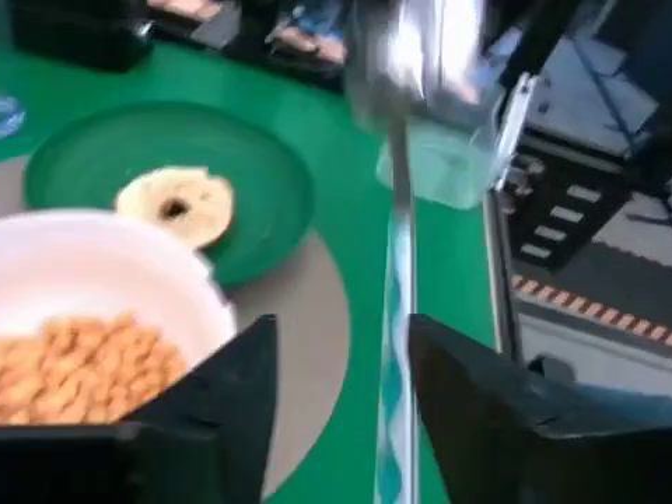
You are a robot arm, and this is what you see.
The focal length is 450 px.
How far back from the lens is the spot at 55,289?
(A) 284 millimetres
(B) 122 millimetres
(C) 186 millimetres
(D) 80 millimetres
(A)

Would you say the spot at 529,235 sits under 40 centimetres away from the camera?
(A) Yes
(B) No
(B)

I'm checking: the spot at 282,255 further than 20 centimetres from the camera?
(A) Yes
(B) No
(A)

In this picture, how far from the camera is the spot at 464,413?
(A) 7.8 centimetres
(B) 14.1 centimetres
(A)

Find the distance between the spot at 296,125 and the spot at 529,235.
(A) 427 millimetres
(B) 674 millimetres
(A)

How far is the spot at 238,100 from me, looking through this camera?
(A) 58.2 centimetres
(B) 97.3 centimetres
(A)

